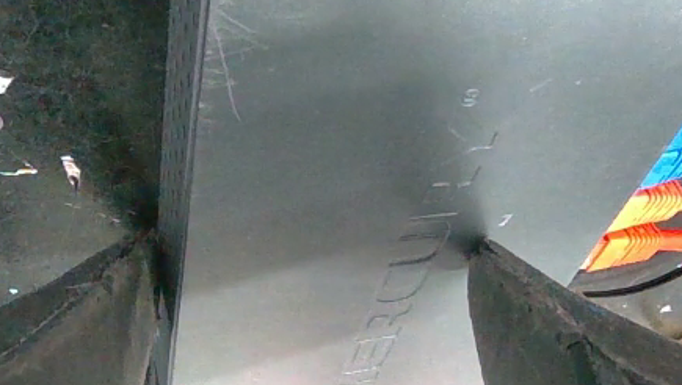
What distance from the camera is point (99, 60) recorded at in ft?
0.374

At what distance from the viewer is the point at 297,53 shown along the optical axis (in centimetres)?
9.5

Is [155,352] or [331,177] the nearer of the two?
[331,177]

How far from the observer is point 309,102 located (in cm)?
10.2

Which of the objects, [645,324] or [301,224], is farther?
[645,324]

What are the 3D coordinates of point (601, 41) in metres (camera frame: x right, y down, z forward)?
(0.043, -0.025, 0.113)

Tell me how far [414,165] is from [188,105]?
0.139 ft

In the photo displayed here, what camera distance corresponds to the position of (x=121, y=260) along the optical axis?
0.122m

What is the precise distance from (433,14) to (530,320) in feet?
0.160

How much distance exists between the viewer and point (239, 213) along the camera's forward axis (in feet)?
0.378

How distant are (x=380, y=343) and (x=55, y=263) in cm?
7.6

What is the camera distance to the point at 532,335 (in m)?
0.105

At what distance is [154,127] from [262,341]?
51 mm

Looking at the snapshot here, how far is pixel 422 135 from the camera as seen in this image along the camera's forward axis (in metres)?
0.116

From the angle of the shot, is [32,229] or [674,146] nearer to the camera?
[32,229]

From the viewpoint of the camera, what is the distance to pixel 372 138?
0.112 m

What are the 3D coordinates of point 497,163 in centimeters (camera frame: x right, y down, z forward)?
(2.9, -0.6, 12.8)
